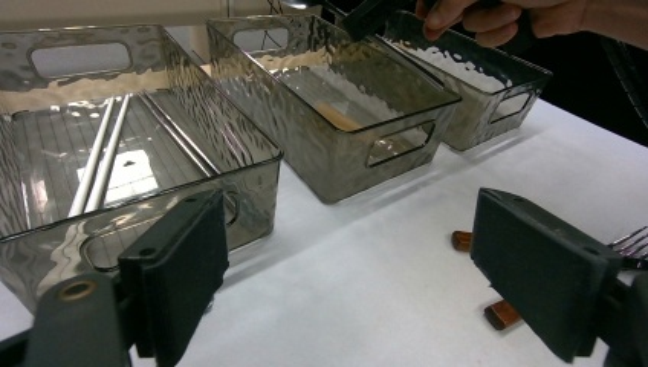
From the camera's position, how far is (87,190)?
0.256 m

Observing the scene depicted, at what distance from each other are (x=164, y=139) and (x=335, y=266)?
20.9cm

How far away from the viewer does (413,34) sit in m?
0.553

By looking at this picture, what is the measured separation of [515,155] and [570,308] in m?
0.385

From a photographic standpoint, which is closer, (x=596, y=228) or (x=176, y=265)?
(x=176, y=265)

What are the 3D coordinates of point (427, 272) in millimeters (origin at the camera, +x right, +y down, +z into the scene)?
(78, 68, 251)

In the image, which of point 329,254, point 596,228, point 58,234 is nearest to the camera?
point 58,234

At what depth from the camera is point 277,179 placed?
22.0 cm

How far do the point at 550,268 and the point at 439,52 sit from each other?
526 millimetres

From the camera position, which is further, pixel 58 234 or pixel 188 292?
pixel 58 234

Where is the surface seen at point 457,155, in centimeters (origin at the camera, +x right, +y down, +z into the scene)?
(15.4, -3.3, 38.1)

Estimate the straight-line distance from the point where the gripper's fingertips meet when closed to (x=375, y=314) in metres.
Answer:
0.135

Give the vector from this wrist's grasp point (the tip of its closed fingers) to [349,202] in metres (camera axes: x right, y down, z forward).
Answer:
(0.013, 0.009, 0.183)

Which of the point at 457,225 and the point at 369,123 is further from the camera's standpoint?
the point at 369,123

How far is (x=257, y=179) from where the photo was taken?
207 millimetres

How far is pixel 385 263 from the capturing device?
9.95 inches

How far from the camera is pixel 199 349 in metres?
0.188

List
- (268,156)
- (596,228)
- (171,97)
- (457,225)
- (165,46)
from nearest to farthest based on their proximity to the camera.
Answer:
(268,156) → (457,225) → (596,228) → (165,46) → (171,97)

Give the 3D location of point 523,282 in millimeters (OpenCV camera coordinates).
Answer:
(47, 23, 78)

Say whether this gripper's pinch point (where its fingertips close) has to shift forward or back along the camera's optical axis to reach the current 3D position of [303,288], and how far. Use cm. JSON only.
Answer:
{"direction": "forward", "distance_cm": 11.4}

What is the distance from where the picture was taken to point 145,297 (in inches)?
2.44

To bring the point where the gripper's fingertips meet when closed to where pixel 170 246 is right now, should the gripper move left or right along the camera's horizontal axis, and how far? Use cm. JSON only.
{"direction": "left", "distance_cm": 4.1}

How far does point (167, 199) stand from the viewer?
0.174 meters

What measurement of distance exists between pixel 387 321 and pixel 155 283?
0.187 meters

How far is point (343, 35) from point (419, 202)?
243 millimetres

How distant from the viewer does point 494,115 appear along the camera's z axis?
374 mm

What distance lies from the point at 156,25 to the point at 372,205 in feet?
0.964
